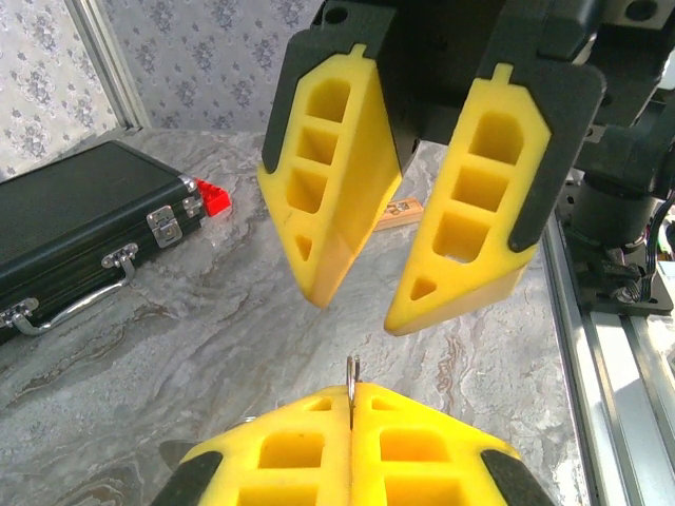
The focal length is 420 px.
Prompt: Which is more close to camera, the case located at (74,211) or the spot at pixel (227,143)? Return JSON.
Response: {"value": "case located at (74,211)"}

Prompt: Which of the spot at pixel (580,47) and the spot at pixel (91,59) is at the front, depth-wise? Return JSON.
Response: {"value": "spot at pixel (580,47)"}

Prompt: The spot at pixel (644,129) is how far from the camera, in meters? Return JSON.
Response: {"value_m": 0.302}

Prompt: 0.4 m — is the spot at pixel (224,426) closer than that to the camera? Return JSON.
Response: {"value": true}

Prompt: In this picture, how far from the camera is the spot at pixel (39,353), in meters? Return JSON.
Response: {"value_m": 0.356}

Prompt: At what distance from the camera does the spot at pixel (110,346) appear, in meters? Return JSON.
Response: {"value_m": 0.356}

